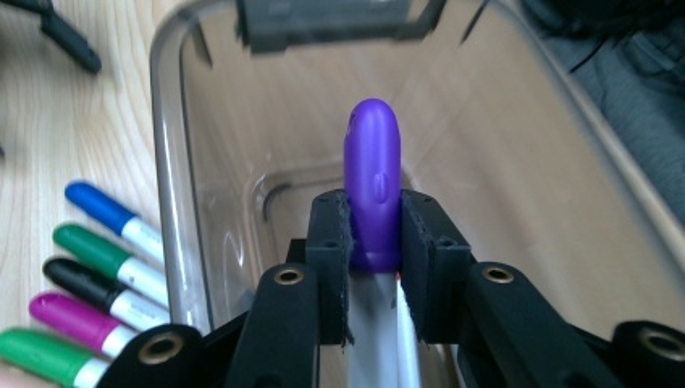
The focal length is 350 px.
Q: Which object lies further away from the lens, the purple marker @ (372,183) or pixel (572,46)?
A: pixel (572,46)
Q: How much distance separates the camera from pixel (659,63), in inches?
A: 54.5 inches
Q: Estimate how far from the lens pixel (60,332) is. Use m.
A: 0.188 metres
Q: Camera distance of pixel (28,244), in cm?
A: 20.8 centimetres
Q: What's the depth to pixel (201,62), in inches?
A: 5.5 inches
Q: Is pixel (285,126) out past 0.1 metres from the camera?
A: yep
